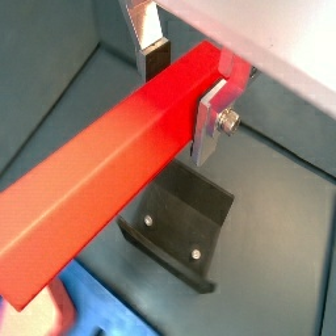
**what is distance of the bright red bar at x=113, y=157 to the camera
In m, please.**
0.10 m.

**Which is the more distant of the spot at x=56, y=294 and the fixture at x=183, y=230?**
The fixture at x=183, y=230.

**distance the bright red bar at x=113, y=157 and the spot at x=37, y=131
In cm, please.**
31 cm.

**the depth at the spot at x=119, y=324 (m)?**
0.22 m.

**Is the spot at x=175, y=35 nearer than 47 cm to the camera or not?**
Yes.

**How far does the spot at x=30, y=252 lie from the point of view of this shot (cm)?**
9 cm.

